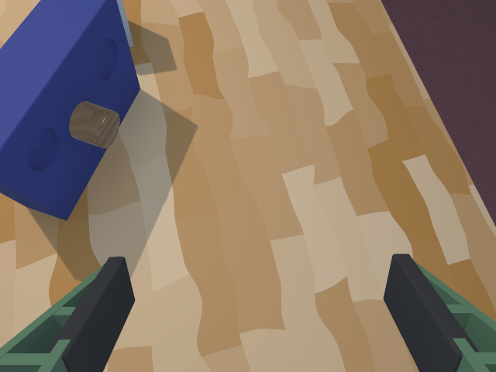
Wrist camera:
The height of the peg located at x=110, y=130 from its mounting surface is 1.8 centimeters.
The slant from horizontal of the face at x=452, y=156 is 0 degrees.
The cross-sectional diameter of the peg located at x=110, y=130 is 2.3 centimeters.
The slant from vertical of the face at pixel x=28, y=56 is 90 degrees.
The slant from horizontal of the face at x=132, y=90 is 90 degrees.
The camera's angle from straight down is 22 degrees.
